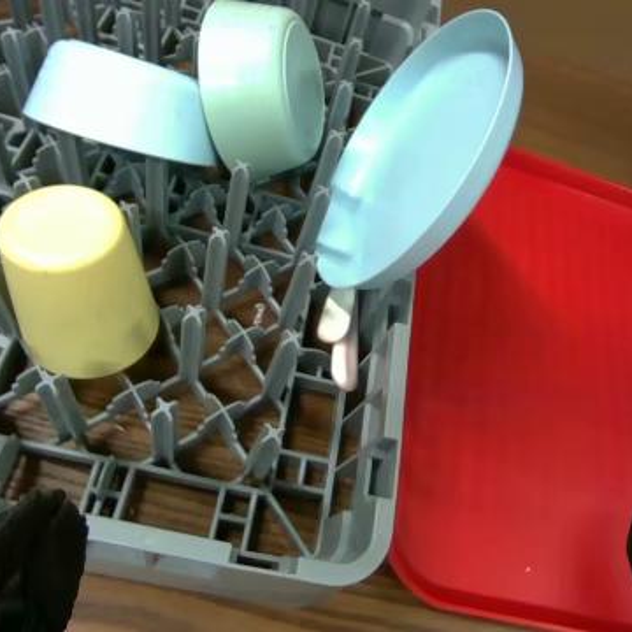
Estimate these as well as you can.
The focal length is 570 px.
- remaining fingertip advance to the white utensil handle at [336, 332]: 24.4cm
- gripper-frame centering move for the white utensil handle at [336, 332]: left by 1.3cm; down by 9.2cm
